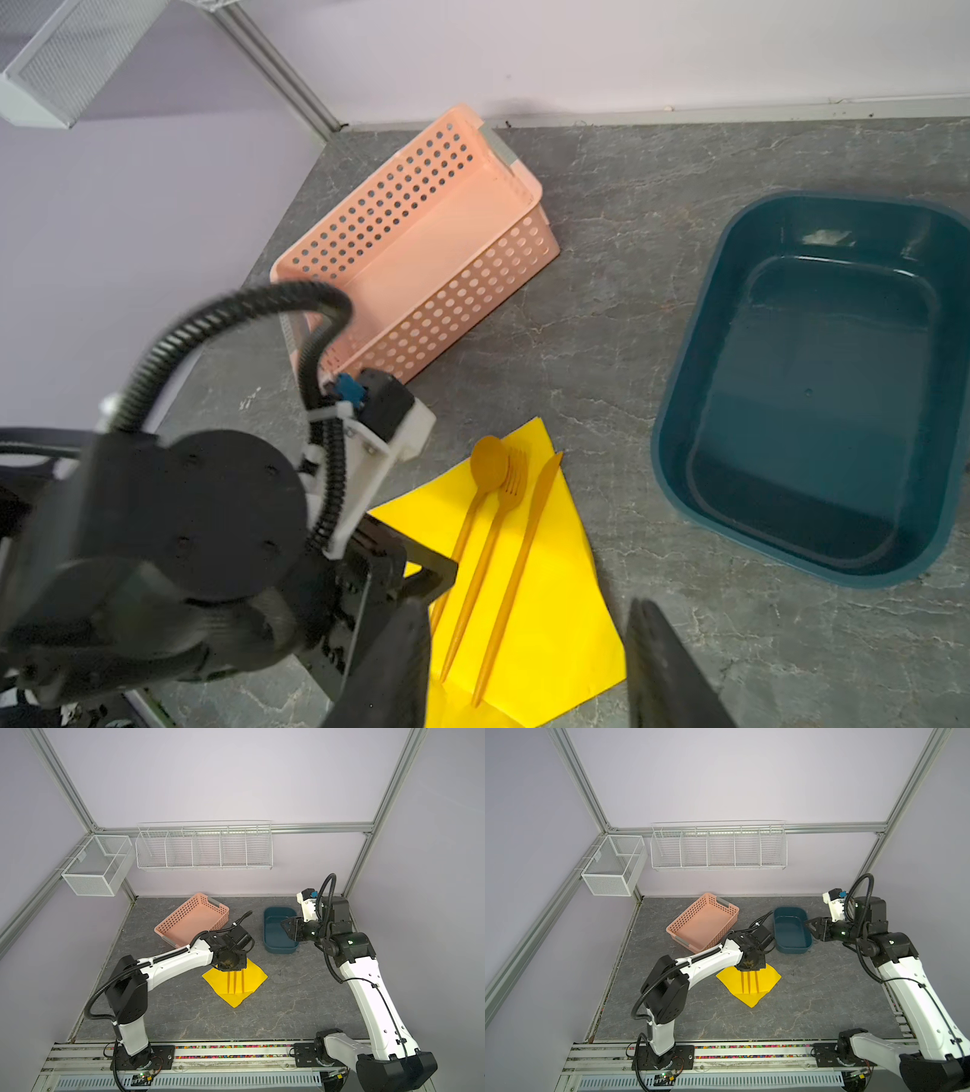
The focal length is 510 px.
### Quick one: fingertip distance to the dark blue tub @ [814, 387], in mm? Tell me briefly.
Around 360 mm to the dark blue tub @ [814, 387].

